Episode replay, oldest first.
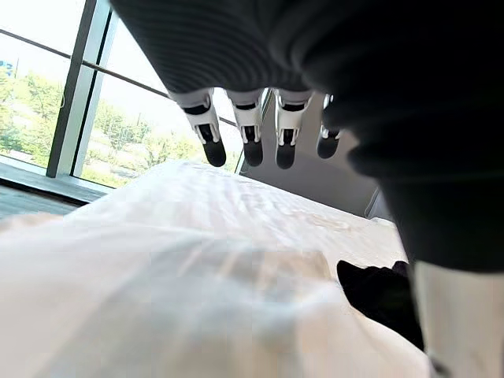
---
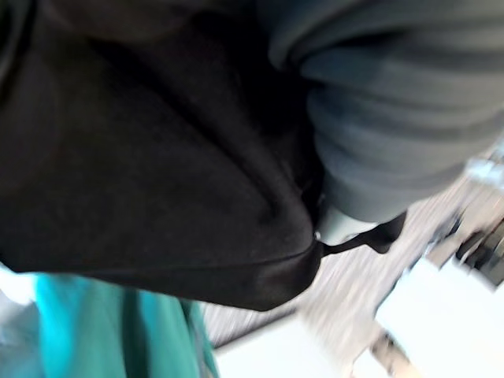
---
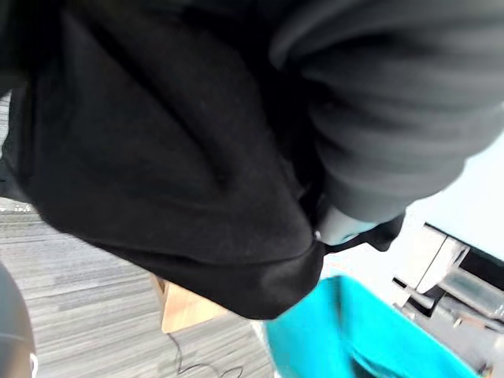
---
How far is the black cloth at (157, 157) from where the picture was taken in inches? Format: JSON {"answer_in": 2.4}
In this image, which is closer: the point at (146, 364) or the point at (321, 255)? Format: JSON {"answer": "point at (321, 255)"}
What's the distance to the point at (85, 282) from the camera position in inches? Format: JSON {"answer_in": 28.8}
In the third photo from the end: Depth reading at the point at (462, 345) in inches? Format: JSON {"answer_in": 2.6}
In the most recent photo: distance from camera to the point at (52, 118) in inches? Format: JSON {"answer_in": 2.3}
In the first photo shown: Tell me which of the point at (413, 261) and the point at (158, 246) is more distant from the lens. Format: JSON {"answer": "point at (158, 246)"}
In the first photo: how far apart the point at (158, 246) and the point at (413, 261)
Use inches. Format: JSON {"answer_in": 7.4}
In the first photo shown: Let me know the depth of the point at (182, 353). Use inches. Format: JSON {"answer_in": 4.8}
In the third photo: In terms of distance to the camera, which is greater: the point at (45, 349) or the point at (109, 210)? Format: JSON {"answer": "point at (45, 349)"}
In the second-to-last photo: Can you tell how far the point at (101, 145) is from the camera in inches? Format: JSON {"answer_in": 2.3}
